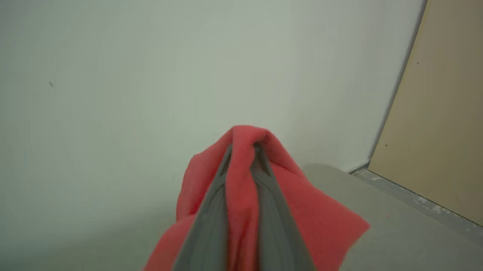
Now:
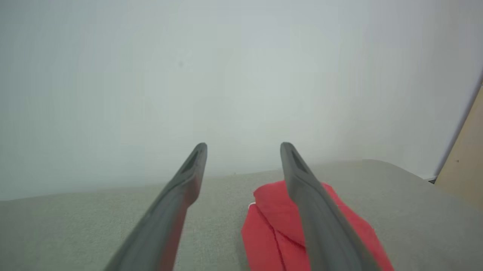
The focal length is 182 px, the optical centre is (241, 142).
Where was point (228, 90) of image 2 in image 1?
[134, 124]
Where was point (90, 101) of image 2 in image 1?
out of view
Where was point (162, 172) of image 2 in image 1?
[56, 243]
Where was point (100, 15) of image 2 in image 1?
out of view
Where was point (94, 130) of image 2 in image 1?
out of view
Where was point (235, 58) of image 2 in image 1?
[137, 84]
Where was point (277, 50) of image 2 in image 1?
[193, 70]
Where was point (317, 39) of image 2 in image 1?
[240, 55]
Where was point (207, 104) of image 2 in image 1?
[106, 147]
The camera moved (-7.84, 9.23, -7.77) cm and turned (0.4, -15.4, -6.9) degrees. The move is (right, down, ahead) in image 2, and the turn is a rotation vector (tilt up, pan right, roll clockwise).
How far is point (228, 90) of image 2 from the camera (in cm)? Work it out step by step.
Same point in image 1: (134, 124)
Lens distortion: small
Corrected for the turn = (134, 124) rotated by (-0.4, 15.4, 6.9) degrees = (194, 119)
Disparity in x = 194 - 228 = -34 px
Pixels from centre = 194 - 241 = -47 px
Depth = (focal length * move right - pixels from centre * move ahead) / disparity = (182 * (-7.84) - (-47) * (-7.77)) / (-34) = (-1426.88 - 365.19) / (-34) = -1792.07 / (-34) = 52.7 cm
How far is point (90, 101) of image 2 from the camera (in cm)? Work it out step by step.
Same point in image 1: out of view, so can't triangulate
Estimated depth ≈ 43.2 cm
